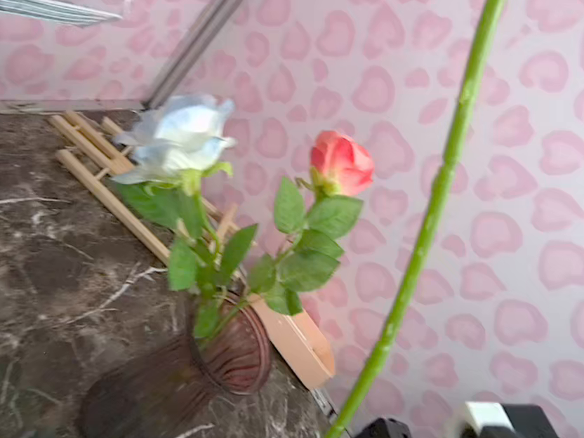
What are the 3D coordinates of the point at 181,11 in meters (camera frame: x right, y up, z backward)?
(-0.197, 0.344, -0.799)

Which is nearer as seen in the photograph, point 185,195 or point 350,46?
point 185,195

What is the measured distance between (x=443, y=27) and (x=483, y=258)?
33.4 centimetres

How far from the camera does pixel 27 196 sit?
2.019 ft

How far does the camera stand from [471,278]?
764 millimetres

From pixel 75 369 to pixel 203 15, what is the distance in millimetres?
603

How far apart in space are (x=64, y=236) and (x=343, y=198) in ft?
1.28

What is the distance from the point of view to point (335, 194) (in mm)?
481

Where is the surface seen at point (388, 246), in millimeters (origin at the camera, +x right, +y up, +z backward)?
(161, -41, -817)

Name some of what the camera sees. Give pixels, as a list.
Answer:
- smoky ribbed glass rose vase (182, 389)

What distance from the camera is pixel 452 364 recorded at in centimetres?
80.7

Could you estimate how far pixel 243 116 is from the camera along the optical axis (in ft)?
2.93

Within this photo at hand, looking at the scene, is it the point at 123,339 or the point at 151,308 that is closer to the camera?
the point at 123,339

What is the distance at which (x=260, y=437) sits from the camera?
68.8cm

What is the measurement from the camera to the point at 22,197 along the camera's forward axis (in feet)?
2.00

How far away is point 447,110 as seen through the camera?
0.73 metres

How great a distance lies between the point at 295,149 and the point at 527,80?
380 millimetres

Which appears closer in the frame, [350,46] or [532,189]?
[532,189]
